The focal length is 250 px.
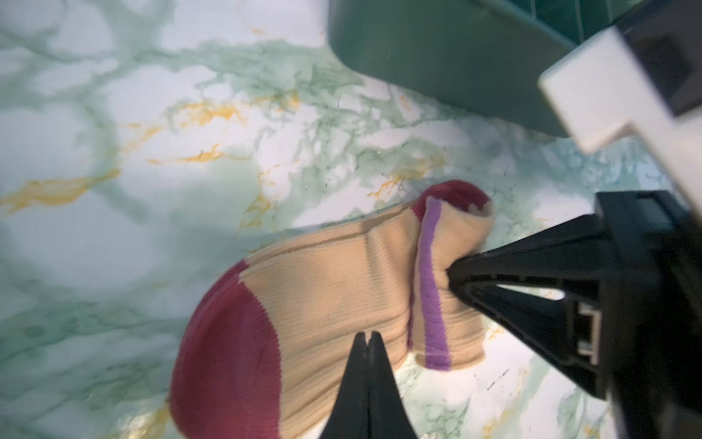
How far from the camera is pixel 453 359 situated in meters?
0.132

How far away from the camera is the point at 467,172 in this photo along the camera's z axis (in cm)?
20.7

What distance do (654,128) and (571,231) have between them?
0.059m

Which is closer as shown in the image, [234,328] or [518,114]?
[234,328]

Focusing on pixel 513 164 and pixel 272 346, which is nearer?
pixel 272 346

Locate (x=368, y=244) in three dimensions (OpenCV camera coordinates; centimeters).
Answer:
(0.2, 2.4, 15.2)

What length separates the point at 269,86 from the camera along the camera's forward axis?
5.71 inches

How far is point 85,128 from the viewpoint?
0.353 feet

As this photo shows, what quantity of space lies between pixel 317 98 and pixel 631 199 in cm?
17.7

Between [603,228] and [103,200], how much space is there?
0.222 metres

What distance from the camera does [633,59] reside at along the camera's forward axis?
6.9 cm

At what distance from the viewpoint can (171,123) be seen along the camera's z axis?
0.399 ft

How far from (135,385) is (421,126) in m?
0.210

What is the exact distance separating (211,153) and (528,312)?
18.6 cm

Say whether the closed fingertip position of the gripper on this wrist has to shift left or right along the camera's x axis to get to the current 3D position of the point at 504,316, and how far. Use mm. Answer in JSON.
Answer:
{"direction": "right", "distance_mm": 74}

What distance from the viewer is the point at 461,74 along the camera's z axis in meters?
0.167

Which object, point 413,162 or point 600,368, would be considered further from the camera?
point 413,162

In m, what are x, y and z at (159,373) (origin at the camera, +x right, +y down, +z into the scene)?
(-0.091, 0.070, 0.108)

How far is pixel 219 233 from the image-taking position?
4.89 inches

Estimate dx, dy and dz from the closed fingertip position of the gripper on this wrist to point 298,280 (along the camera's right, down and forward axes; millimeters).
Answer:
(-35, -12, 36)

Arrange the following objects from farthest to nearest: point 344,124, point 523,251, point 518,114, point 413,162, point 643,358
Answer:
point 518,114, point 413,162, point 344,124, point 523,251, point 643,358

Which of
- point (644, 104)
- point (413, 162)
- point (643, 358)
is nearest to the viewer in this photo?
point (644, 104)

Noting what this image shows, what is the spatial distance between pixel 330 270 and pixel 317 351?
38 millimetres

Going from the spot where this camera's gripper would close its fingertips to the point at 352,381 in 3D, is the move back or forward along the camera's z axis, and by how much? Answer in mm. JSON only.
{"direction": "back", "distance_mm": 26}

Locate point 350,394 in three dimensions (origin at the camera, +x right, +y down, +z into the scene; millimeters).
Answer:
(-4, 47, 64)

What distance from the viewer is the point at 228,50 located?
13.8 centimetres

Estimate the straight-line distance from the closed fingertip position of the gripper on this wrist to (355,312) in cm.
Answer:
4.6
